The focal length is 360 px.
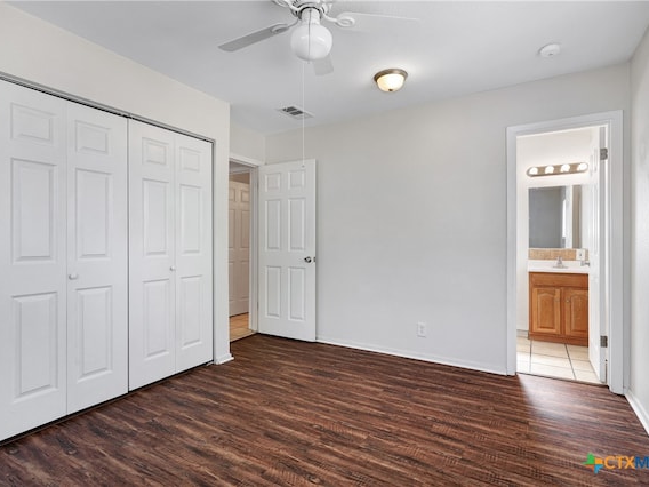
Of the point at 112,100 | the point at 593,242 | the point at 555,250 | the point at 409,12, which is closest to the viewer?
the point at 409,12

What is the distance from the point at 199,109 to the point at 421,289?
2.63 meters

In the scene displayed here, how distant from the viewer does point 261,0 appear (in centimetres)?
197

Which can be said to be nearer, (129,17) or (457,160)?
(129,17)

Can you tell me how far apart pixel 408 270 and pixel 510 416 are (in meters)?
1.53

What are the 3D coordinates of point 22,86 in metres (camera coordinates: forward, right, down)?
(2.09, -1.77, -0.92)

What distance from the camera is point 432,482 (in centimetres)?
173

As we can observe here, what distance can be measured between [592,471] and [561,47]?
2549 millimetres

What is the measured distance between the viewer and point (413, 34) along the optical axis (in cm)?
232

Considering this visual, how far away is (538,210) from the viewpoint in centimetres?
458

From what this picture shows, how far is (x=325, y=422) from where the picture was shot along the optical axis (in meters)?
2.30

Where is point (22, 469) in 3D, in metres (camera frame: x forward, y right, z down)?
(1.80, -1.53, 1.14)

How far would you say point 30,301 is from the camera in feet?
6.90

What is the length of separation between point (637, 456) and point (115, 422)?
2988 mm

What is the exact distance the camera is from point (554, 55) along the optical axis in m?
2.60

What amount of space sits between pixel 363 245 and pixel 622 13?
8.30ft

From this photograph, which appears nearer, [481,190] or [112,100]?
[112,100]

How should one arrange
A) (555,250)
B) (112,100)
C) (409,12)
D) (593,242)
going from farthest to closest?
(555,250), (593,242), (112,100), (409,12)

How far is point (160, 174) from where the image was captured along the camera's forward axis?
2.88 meters

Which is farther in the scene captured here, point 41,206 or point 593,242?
point 593,242

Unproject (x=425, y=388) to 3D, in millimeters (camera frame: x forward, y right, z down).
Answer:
(2857, 786, 1126)

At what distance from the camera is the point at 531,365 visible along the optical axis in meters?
3.44

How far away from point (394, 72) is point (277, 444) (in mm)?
2660
